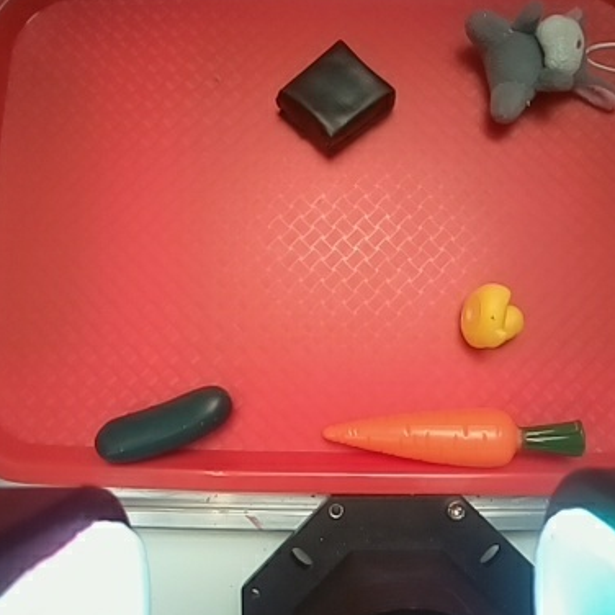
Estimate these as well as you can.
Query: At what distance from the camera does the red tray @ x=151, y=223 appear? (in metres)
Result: 0.297 m
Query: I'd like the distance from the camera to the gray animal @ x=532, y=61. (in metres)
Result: 0.282 m
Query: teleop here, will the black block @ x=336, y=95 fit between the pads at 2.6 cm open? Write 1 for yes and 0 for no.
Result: 0
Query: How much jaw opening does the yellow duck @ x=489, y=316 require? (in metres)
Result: 0.030 m
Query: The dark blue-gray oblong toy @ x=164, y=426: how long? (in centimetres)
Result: 7.0 cm
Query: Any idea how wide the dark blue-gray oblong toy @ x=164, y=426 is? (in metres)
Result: 0.024 m
